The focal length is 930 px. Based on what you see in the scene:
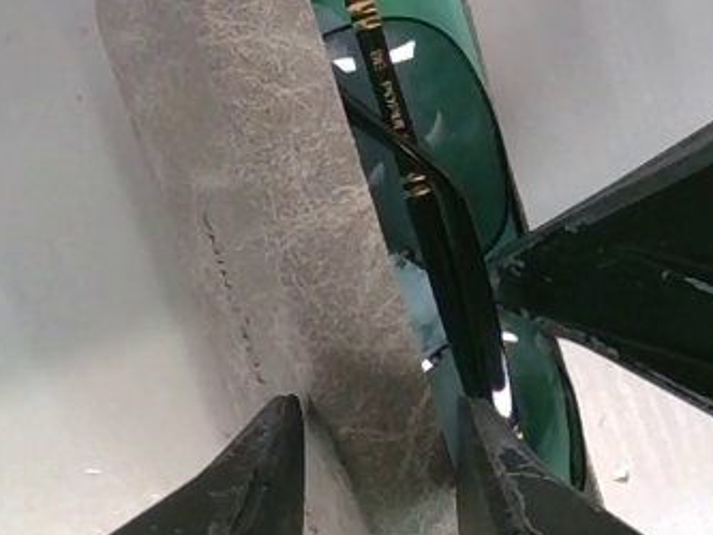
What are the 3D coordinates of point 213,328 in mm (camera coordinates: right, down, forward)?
(-30, 13, 196)

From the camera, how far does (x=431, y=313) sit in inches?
7.89

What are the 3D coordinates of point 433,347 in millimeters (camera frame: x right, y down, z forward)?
(17, 18, 200)

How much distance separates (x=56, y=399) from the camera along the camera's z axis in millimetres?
203

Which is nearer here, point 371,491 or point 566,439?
point 371,491

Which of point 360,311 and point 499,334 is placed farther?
point 499,334

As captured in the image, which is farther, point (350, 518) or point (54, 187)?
point (54, 187)

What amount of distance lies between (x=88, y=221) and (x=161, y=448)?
0.054 metres

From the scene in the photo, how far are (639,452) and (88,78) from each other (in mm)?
180

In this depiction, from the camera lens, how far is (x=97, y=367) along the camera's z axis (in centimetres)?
20.6

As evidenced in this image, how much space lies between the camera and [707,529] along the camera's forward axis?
276 millimetres

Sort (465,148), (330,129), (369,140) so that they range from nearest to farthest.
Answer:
(330,129) → (369,140) → (465,148)

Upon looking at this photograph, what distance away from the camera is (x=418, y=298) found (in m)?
0.200

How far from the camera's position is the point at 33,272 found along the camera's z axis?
0.200 m

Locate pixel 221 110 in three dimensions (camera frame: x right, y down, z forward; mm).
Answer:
(-19, -22, 132)

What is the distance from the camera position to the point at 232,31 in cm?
13.0

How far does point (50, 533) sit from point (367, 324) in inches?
4.23

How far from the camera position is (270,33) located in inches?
5.18

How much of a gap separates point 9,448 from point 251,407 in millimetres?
55

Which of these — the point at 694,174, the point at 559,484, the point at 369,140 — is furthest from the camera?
the point at 369,140

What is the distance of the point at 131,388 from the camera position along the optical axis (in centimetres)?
20.9

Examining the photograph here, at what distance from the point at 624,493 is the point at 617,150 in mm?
98

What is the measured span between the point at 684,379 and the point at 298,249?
0.094 m
